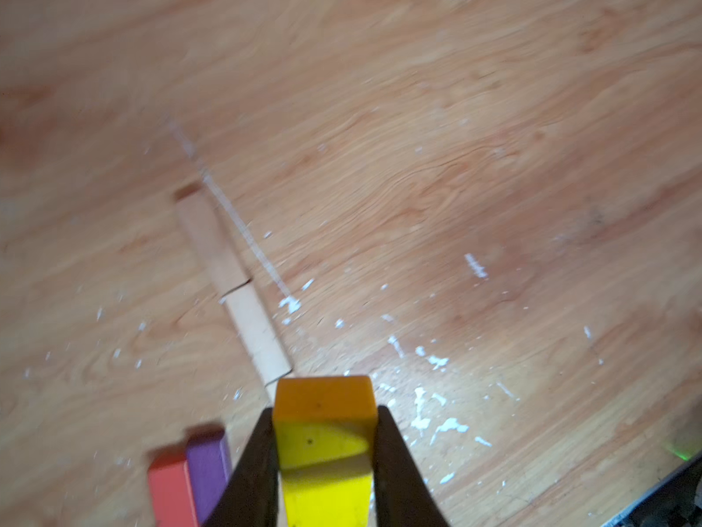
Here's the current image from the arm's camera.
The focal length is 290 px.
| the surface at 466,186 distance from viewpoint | 28.2 centimeters |
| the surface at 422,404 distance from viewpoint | 28.3 centimeters |
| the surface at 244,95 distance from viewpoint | 23.4 centimeters |
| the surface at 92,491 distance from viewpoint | 22.4 centimeters |
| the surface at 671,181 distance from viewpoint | 33.4 centimeters |
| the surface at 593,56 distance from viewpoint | 30.5 centimeters |
